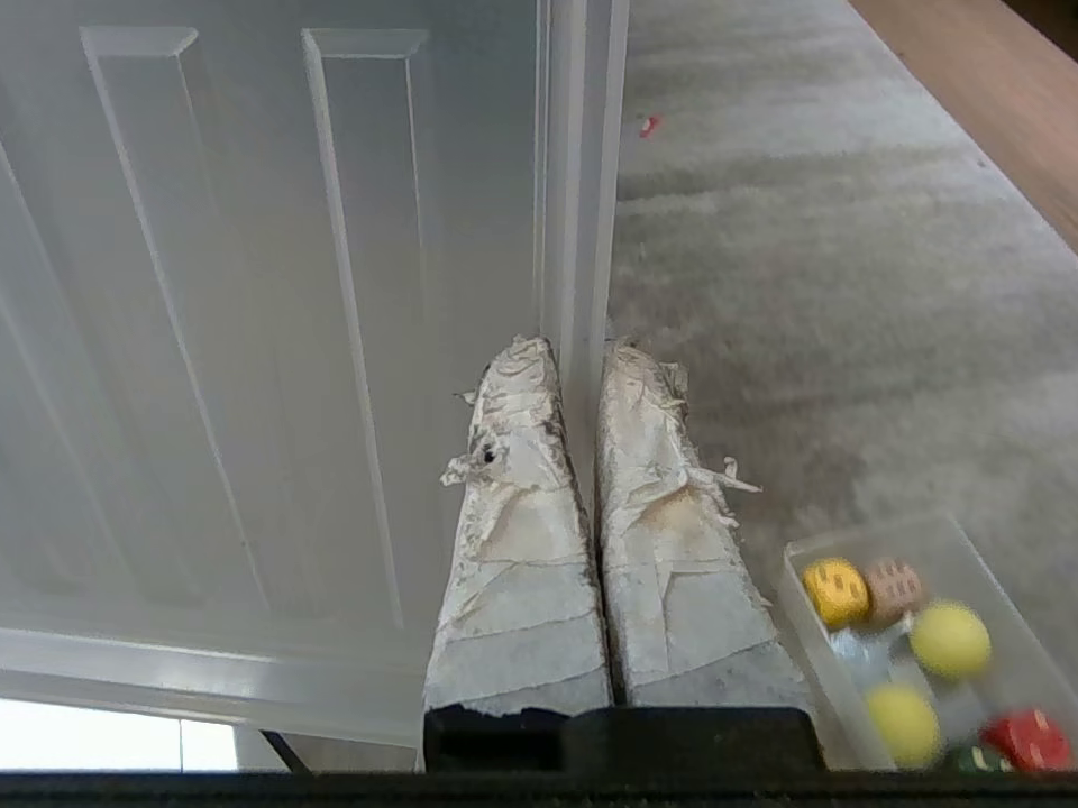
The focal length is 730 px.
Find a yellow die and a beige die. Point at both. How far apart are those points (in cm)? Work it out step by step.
Yellow die: pixel (836, 590), depth ≈ 66.7 cm
Beige die: pixel (894, 586), depth ≈ 66.9 cm
Difference in the image plane ≈ 5.6 cm
Depth difference = 66.9 − 66.7 = 0.2 cm
Distance = √(difference in the image plane² + depth difference²) = √(5.6² + 0.2²) = 5.6 cm
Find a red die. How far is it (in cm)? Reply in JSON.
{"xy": [1023, 738], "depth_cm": 58.9}
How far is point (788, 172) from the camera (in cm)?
113.5
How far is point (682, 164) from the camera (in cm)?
116.0
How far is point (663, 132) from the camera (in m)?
1.215
